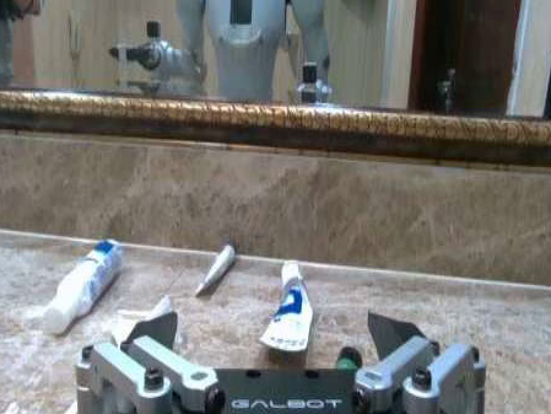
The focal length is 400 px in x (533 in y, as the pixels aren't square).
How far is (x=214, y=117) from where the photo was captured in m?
0.574

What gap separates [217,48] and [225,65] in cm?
5.1

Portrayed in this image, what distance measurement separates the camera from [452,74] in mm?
1524

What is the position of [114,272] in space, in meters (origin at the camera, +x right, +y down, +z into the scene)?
(-0.214, 0.065, 0.517)

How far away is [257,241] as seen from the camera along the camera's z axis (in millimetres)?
613

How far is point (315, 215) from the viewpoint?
600mm

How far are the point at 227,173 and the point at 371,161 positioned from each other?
0.211 m

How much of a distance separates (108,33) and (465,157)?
2568mm

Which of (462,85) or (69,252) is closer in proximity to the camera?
(69,252)

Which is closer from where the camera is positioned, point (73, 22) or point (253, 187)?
point (253, 187)

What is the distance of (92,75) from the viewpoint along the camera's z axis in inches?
97.17

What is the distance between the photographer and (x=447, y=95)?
1.531 m

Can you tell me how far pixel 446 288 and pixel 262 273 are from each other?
0.257m

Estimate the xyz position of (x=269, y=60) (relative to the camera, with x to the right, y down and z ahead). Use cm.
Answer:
(-2.4, -38.1, 137.7)

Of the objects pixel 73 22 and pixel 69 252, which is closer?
pixel 69 252

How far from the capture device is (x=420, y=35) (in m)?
1.546

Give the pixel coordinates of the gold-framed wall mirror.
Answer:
(262, 118)

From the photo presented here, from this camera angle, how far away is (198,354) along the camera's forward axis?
0.411 meters
